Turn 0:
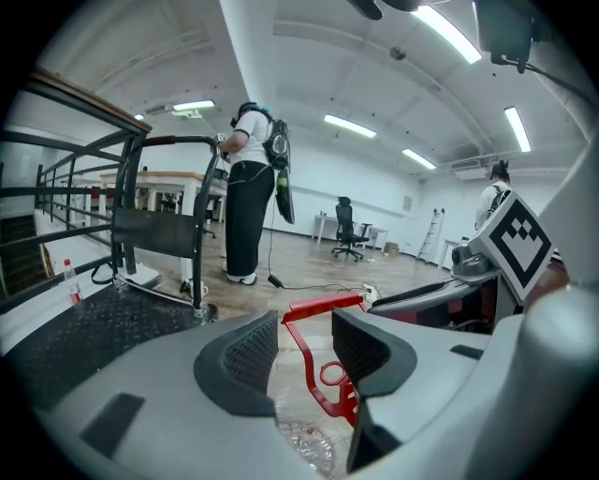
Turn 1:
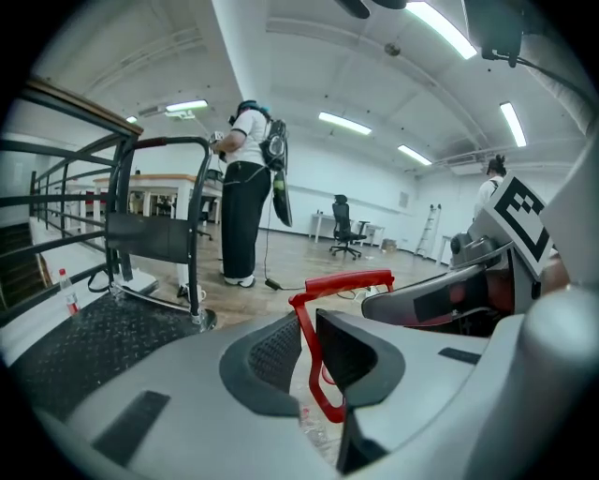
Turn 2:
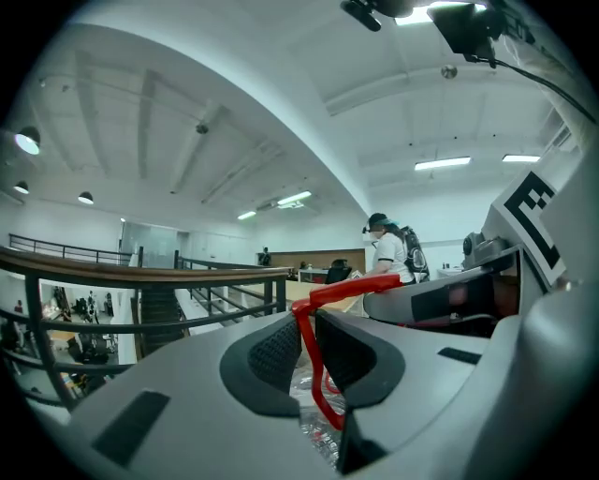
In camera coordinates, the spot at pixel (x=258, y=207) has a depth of 5.27m.
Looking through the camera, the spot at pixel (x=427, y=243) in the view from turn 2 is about 3.04m away.
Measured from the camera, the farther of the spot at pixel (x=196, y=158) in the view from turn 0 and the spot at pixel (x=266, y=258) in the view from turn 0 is the spot at pixel (x=196, y=158) in the view from turn 0.
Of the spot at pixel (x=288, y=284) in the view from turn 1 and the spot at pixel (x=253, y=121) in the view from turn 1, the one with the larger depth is the spot at pixel (x=288, y=284) in the view from turn 1.
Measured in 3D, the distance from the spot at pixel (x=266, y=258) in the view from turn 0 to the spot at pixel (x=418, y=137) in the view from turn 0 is 4.57m.
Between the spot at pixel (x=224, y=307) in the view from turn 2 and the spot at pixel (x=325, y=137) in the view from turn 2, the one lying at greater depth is the spot at pixel (x=224, y=307) in the view from turn 2.
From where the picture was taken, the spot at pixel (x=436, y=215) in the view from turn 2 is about 2.89m away.
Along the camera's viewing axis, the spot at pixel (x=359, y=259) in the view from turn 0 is 2.65m out.
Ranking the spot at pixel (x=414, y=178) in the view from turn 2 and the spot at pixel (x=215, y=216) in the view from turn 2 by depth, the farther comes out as the spot at pixel (x=215, y=216) in the view from turn 2.
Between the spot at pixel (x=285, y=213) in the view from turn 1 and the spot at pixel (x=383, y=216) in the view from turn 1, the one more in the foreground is the spot at pixel (x=285, y=213) in the view from turn 1.
